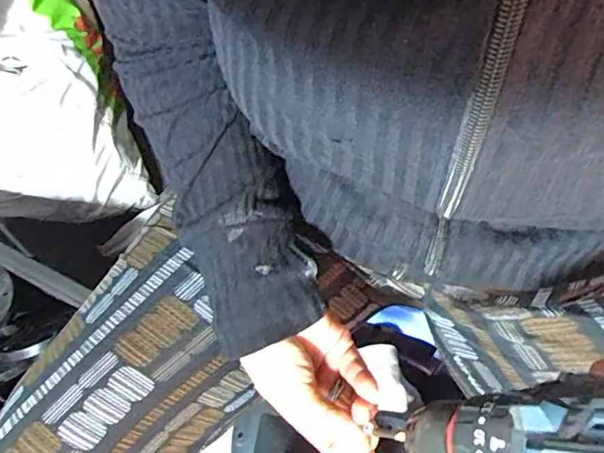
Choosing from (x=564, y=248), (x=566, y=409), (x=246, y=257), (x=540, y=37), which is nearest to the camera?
(x=540, y=37)

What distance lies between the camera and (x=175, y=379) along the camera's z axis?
0.379m

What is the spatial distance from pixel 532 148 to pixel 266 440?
40.4 centimetres

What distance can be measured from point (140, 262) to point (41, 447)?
14.5 centimetres

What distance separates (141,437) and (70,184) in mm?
487

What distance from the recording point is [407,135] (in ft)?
0.672

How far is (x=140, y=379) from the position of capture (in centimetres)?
36.9

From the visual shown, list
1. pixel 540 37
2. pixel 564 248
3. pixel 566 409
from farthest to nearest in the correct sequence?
pixel 564 248
pixel 566 409
pixel 540 37

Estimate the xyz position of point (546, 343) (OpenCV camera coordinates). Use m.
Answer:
(0.186, 0.089, 0.412)

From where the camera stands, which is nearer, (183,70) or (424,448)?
(424,448)

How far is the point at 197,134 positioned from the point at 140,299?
0.134 metres

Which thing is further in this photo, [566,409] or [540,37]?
[566,409]

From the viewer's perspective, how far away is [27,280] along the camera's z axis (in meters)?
0.672

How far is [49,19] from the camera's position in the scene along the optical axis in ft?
2.377

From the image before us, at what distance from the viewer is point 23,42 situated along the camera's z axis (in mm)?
694

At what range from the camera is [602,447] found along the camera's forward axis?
181 millimetres

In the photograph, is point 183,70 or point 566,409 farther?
point 183,70

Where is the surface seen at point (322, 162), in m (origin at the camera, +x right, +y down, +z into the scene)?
(0.012, -0.038, 0.316)

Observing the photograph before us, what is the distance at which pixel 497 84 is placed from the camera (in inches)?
6.76

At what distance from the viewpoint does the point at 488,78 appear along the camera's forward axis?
17.1cm

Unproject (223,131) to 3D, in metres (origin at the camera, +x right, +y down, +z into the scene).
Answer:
(-0.053, -0.064, 0.357)

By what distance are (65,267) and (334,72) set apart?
63.5 centimetres

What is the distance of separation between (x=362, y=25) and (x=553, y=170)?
0.090 meters
